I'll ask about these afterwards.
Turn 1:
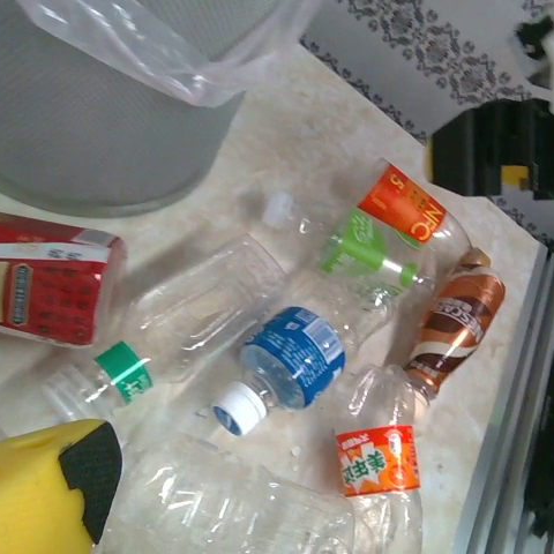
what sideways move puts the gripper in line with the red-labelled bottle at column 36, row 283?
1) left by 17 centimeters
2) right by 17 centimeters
1) left by 17 centimeters

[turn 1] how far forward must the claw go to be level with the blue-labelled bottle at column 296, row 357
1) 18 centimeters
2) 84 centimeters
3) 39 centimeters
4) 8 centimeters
1) 18 centimeters

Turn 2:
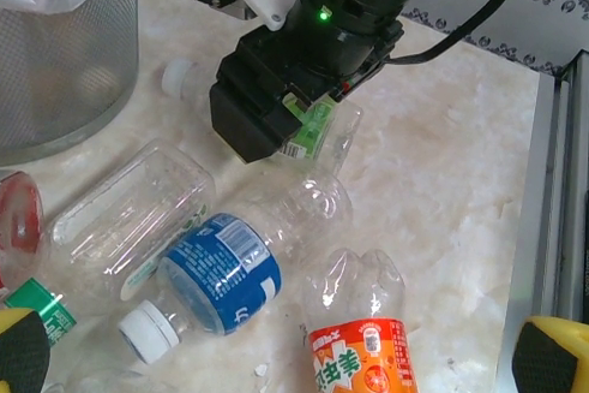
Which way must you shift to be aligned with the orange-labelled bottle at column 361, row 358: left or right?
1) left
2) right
2) right

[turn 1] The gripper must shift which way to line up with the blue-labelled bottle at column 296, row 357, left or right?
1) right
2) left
2) left

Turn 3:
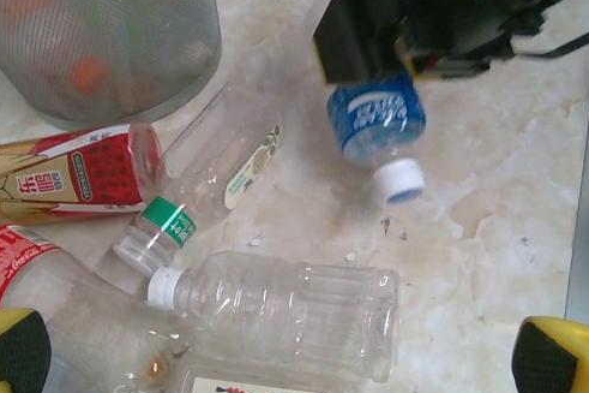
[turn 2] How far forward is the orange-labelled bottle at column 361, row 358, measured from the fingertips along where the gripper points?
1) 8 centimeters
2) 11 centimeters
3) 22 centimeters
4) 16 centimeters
2) 11 centimeters

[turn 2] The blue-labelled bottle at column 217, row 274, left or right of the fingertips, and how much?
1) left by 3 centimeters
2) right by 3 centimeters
1) left by 3 centimeters

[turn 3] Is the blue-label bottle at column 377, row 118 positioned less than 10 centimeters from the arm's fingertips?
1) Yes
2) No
2) No

